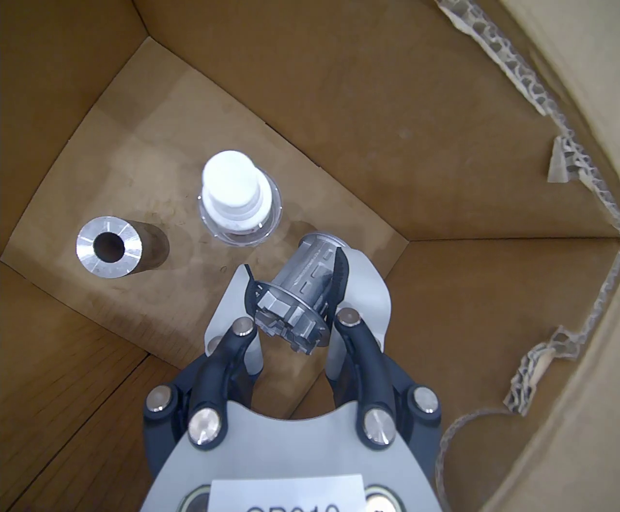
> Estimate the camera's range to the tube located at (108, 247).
Around 15.2 centimetres.
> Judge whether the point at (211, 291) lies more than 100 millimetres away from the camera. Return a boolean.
True
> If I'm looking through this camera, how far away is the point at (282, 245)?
Roughly 22.3 centimetres.
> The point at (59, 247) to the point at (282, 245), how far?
Looks like 18.4 centimetres.
